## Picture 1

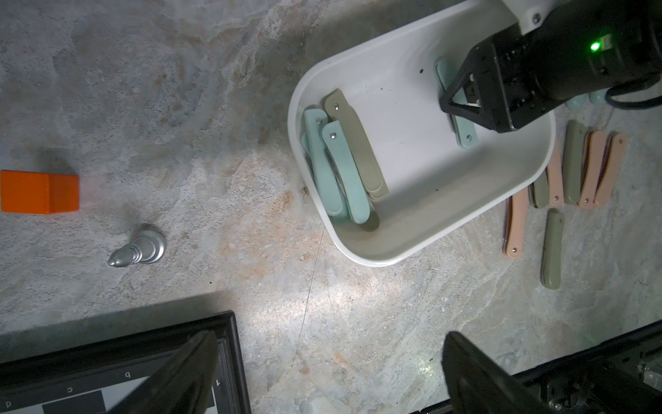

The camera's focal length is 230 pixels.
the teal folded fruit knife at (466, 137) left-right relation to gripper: right
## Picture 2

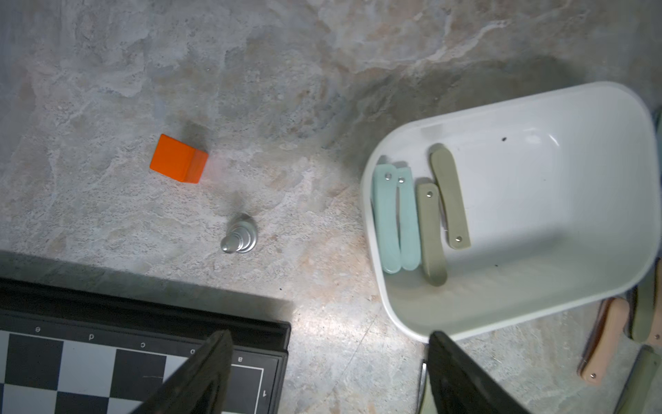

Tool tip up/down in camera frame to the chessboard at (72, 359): down
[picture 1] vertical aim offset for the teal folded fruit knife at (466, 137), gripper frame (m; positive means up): 0.038
